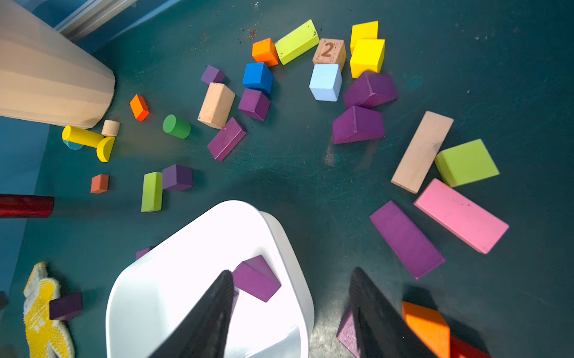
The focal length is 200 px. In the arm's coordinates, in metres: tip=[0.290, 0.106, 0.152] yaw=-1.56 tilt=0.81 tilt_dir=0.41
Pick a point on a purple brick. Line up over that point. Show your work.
Purple brick: pixel (415, 250)
Where the gripper would land: (337, 253)
Gap right in the image ≈ 0.072 m
Gap up in the image ≈ 0.007 m
Image right, in the arm's axes = (cos(yaw), sin(yaw)) = (cos(-1.56), sin(-1.56)) = (0.011, -1.000)
Image up, in the arm's axes = (-sin(yaw), cos(yaw)) = (1.000, 0.011)
Move = gap right * image right + gap up * image up = 0.072 * (0.011, -1.000) + 0.007 * (1.000, 0.011) = (0.008, -0.072) m
Target = tip + move = (0.290, 0.106) + (0.008, -0.072) = (0.298, 0.034) m
Distance to move = sqrt(0.008^2 + (-0.072)^2) = 0.072 m
Lined up already (within 0.02 m)? 0.072 >= 0.02, so no
